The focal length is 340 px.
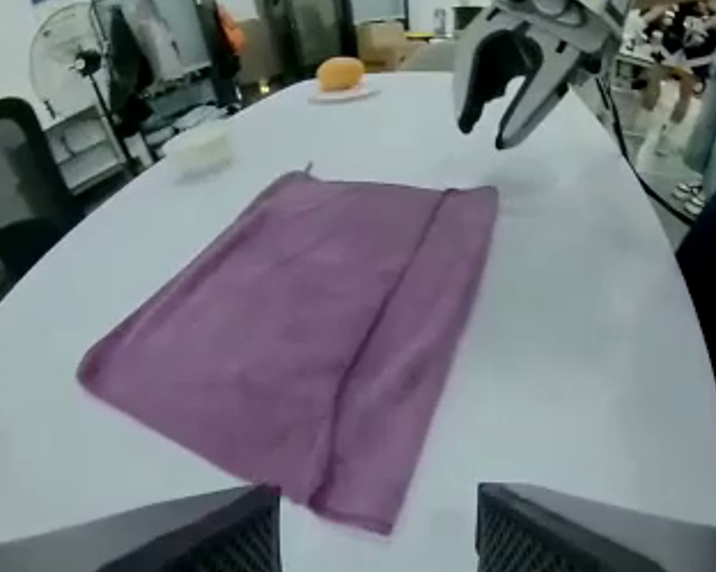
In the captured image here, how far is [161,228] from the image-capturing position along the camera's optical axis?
355mm

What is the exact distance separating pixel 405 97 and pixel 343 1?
4.164m

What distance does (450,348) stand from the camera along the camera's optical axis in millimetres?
193

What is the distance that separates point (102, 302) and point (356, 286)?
236 millimetres

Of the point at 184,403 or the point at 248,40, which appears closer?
the point at 184,403

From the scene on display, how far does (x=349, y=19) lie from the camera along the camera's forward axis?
361.8 centimetres

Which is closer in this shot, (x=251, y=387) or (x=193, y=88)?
(x=251, y=387)

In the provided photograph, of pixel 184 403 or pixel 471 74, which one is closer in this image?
pixel 184 403

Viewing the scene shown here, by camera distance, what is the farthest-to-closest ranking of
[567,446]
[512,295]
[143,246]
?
[143,246], [512,295], [567,446]

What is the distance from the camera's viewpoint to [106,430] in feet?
0.601

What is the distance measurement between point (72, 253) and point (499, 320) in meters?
0.472

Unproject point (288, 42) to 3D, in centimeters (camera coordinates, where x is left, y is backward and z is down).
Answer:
(79.2, -341.4, -269.3)

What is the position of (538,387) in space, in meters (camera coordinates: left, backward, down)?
(-0.097, -0.167, 0.054)

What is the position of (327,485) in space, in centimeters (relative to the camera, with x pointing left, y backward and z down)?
(1.6, -14.7, 9.3)

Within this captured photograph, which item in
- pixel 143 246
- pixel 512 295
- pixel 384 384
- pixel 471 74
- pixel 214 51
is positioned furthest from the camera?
pixel 214 51

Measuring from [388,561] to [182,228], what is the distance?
34.9cm

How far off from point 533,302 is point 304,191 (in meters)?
0.248

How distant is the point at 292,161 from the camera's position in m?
0.423

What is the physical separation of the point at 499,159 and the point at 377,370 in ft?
0.977

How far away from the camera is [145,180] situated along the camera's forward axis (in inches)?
19.14

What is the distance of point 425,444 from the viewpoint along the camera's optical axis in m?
0.155

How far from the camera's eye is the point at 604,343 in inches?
7.00

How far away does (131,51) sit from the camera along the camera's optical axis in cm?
237.9
